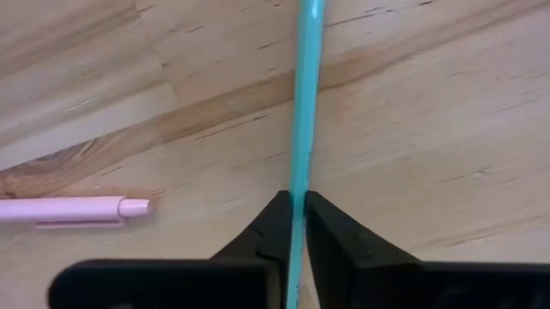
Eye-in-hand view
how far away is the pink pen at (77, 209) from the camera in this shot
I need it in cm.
10.8
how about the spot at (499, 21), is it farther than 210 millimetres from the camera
No
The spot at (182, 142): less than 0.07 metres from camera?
No
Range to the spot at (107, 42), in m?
0.088
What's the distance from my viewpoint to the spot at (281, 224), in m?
0.076
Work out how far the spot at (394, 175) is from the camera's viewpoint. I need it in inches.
4.2
